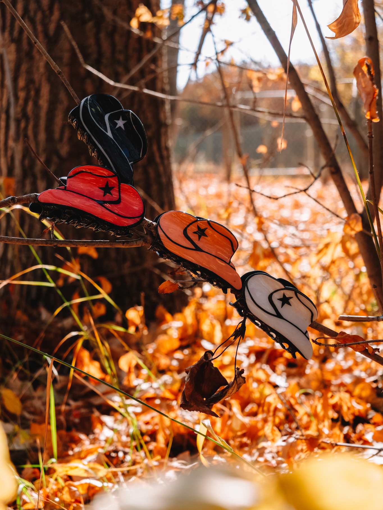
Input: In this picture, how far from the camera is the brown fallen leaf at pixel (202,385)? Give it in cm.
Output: Relative to the camera, the brown fallen leaf at pixel (202,385) sits at a depth of 52.6 cm.
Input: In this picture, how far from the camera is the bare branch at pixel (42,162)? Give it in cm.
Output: Relative to the camera, the bare branch at pixel (42,162) sits at a depth of 47.9 cm.
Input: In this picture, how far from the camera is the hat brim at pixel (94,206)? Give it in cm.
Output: Relative to the camera, the hat brim at pixel (94,206) sits at a depth of 46.1 cm.
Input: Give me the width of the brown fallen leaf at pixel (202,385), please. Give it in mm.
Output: The breadth of the brown fallen leaf at pixel (202,385) is about 42 mm.
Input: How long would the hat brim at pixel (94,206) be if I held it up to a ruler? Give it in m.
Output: Measured end to end, the hat brim at pixel (94,206) is approximately 0.093 m.
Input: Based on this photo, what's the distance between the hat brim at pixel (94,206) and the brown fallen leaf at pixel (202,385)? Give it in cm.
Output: The straight-line distance between the hat brim at pixel (94,206) and the brown fallen leaf at pixel (202,385) is 21.1 cm.
